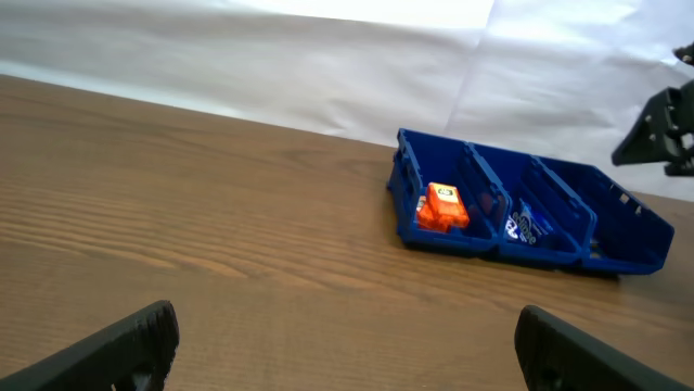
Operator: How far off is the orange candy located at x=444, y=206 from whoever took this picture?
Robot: It's roughly 0.403 metres from the lens.
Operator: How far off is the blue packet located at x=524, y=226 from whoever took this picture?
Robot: It's roughly 0.445 metres from the lens.
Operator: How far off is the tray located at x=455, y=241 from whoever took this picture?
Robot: It's roughly 0.382 metres from the lens.
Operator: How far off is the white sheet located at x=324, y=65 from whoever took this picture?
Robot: It's roughly 0.562 metres from the lens.
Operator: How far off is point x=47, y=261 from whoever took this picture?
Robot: It's roughly 0.287 metres from the lens.
